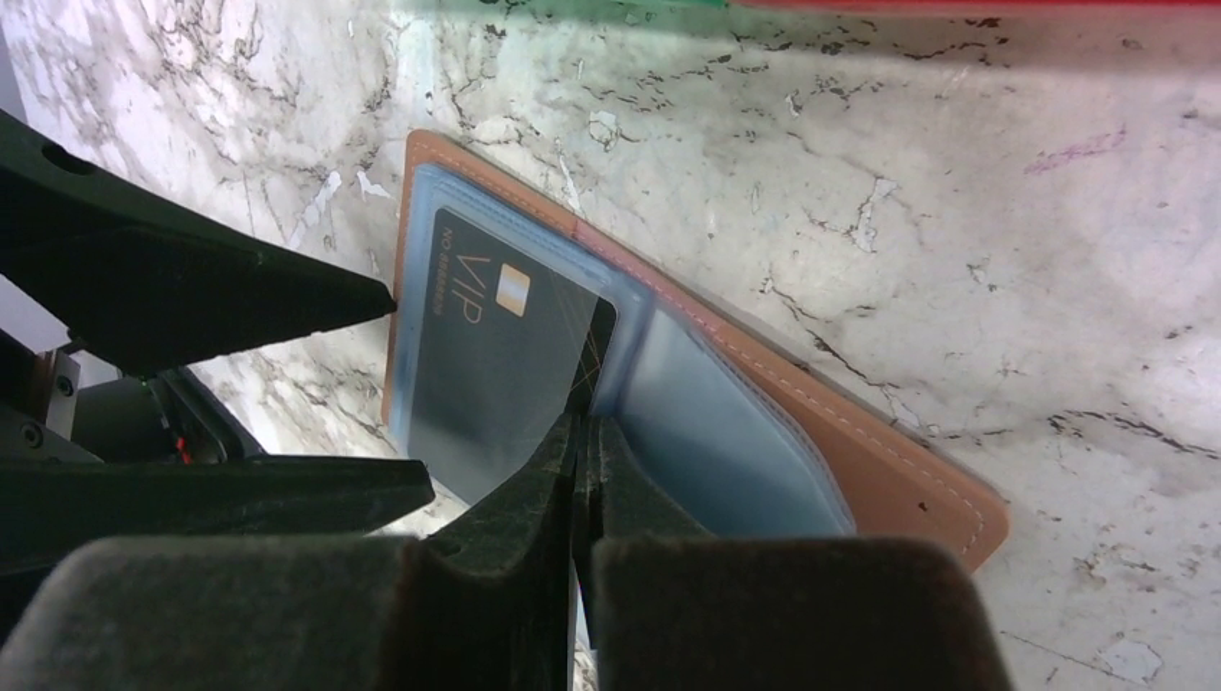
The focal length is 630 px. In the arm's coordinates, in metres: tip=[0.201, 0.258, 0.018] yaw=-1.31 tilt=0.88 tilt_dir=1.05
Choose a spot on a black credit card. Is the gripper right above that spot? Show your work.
Black credit card: pixel (514, 330)
Going straight down, the gripper lands at: (607, 416)
Error right in the picture ≈ -0.024 m
Error up in the picture ≈ 0.020 m
Picture right, in the arm's axes = (cos(yaw), sin(yaw)) = (cos(-1.31), sin(-1.31)) = (0.258, -0.966)
Picture up, in the arm's axes = (-sin(yaw), cos(yaw)) = (0.966, 0.258)
Move = error right × picture right + error up × picture up = -0.024 × (0.258, -0.966) + 0.020 × (0.966, 0.258) = (0.013, 0.028) m
New position = tip + move = (0.201, 0.258) + (0.013, 0.028) = (0.214, 0.286) m
Distance to move = √(0.013² + 0.028²) = 0.031 m
Lined up (within 0.02 m)? 0.031 ≥ 0.02, so no
